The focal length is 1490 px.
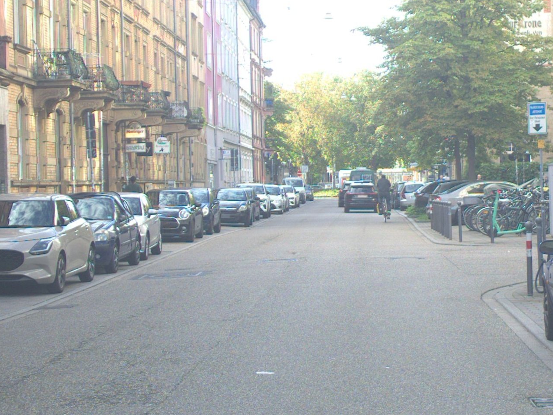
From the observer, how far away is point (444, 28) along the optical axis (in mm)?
55007

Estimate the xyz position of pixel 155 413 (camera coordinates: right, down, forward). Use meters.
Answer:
(-0.80, 1.35, 9.87)

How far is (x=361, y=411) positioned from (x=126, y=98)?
40031mm

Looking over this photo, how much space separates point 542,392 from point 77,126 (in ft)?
120

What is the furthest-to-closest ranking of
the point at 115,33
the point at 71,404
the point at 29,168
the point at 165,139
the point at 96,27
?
1. the point at 165,139
2. the point at 115,33
3. the point at 96,27
4. the point at 29,168
5. the point at 71,404

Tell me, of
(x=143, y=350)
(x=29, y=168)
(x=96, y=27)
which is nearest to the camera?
(x=143, y=350)

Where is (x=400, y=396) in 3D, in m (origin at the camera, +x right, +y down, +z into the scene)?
(0.90, 1.36, 10.80)

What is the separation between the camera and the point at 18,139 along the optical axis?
38.7 meters

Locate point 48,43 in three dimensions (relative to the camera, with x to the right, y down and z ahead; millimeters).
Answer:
(-6453, -4600, 42321)

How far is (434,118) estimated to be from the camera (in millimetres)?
58492

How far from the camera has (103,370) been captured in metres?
12.1

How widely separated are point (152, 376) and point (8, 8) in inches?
1090

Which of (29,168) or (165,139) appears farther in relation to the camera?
(165,139)

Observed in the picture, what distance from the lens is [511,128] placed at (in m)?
54.0

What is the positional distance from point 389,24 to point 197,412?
186 ft

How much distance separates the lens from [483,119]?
53.9 metres

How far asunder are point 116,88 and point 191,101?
20.1m

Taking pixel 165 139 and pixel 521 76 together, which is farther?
pixel 165 139

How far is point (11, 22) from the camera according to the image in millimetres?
38226

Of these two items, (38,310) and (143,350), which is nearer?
(143,350)

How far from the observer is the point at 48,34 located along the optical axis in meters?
43.1

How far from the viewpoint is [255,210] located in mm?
56595

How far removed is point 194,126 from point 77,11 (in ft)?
73.7
